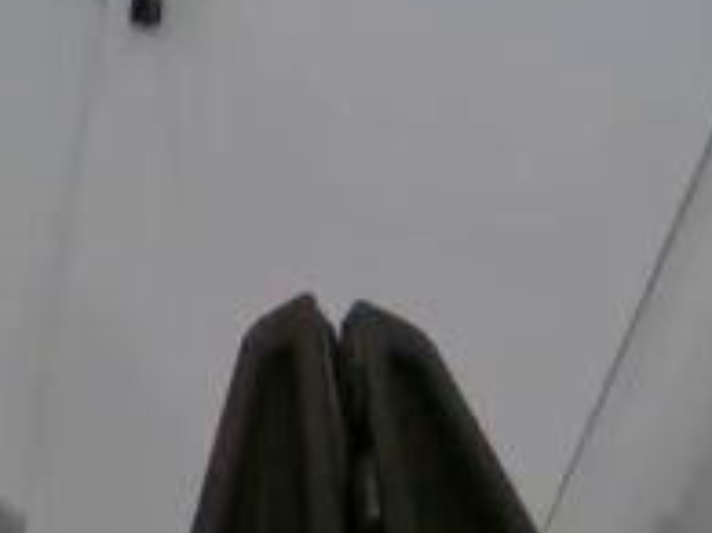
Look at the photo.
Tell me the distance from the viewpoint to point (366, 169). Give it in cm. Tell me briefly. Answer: Somewhere near 78.0 cm.
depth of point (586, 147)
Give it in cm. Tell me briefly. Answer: Roughly 69.8 cm from the viewpoint.
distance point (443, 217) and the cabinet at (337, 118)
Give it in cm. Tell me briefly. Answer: Looks like 9.4 cm.
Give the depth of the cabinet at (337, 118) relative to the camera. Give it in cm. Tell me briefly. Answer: The cabinet at (337, 118) sits about 77.9 cm away.
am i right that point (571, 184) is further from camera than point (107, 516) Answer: no
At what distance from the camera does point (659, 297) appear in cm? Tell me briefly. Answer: 72.2 cm, roughly.
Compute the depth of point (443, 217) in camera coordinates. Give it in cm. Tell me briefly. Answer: Around 76.4 cm.
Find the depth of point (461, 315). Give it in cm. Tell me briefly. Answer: It's roughly 77.7 cm from the lens.
